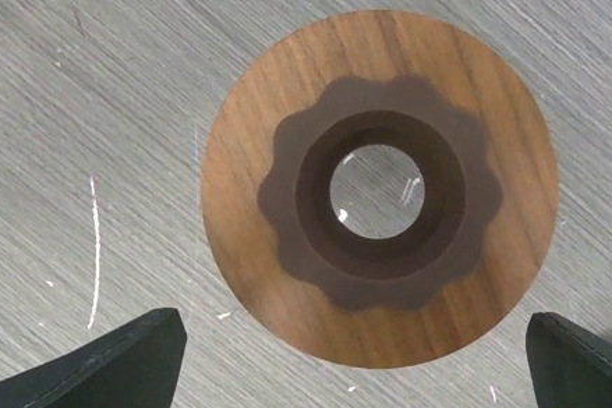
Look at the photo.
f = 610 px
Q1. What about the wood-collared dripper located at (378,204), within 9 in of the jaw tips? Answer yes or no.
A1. yes

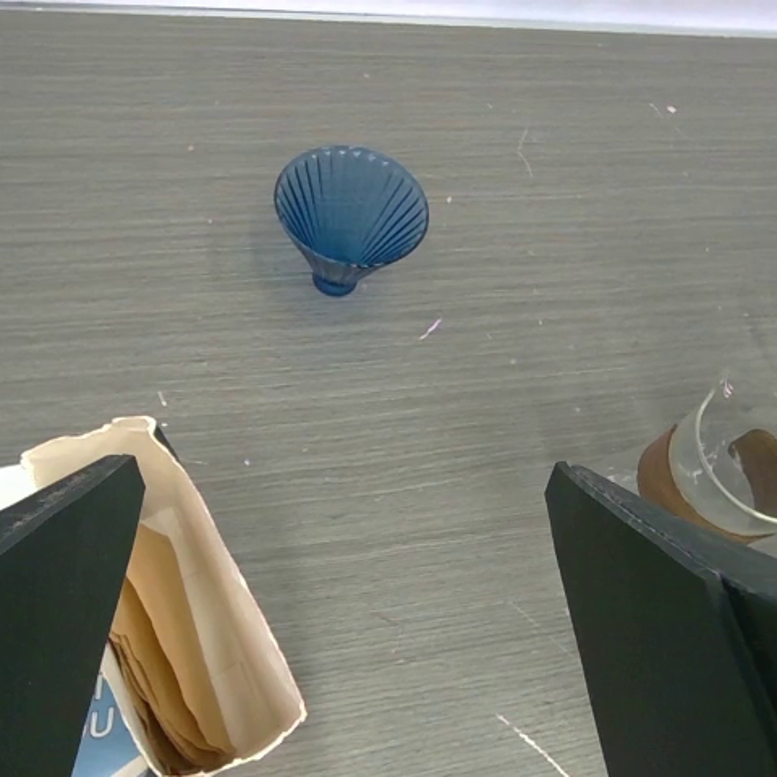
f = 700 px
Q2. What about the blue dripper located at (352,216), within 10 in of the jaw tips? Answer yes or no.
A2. no

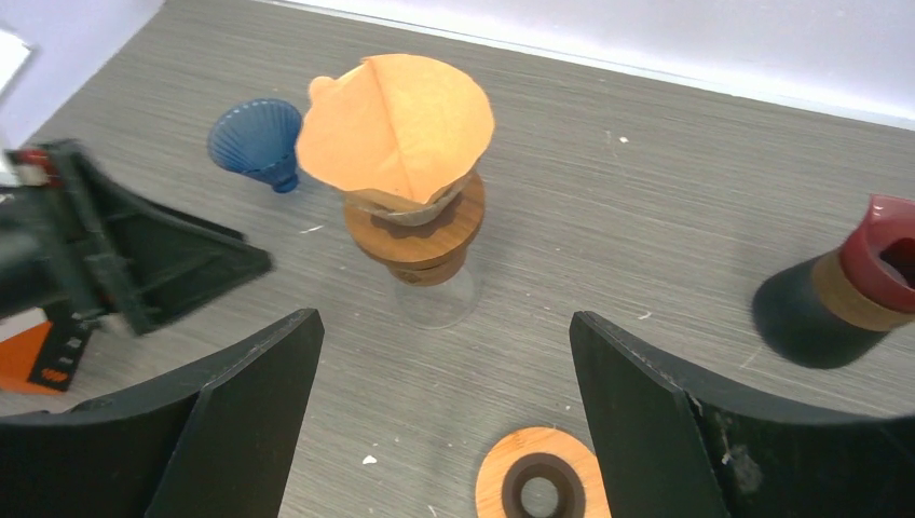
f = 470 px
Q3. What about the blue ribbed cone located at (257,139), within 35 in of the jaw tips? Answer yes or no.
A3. yes

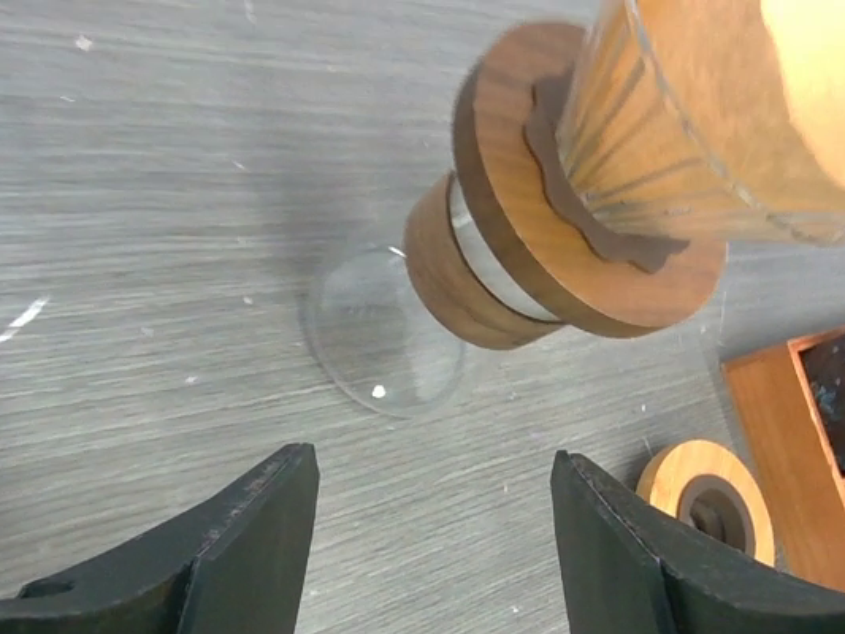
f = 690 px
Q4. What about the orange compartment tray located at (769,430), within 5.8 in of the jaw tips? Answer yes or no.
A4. no

